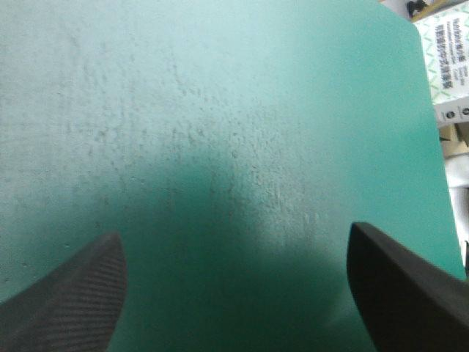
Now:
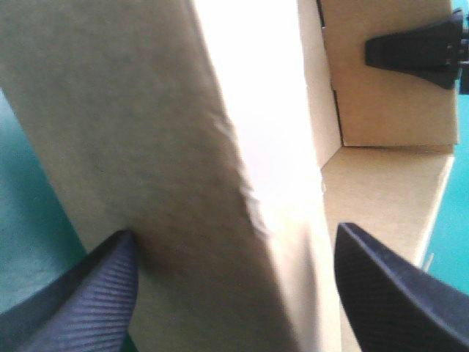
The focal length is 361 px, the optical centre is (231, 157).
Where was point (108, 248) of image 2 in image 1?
on the gripper
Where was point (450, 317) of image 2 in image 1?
on the gripper
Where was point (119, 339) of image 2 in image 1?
on the gripper
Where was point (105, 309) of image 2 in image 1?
on the gripper
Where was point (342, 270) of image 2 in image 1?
on the gripper
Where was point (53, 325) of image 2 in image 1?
on the gripper
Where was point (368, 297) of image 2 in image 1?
on the gripper
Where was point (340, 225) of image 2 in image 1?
on the gripper
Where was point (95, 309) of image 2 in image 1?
on the gripper
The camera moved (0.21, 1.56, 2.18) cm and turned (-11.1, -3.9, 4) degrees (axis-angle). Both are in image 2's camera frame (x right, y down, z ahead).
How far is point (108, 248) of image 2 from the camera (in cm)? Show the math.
Same point in image 1: it moves with the camera, so can't triangulate
Depth by eye ≈ 10.0 cm
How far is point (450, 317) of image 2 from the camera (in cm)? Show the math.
Same point in image 1: it moves with the camera, so can't triangulate
Depth by eye ≈ 6.7 cm
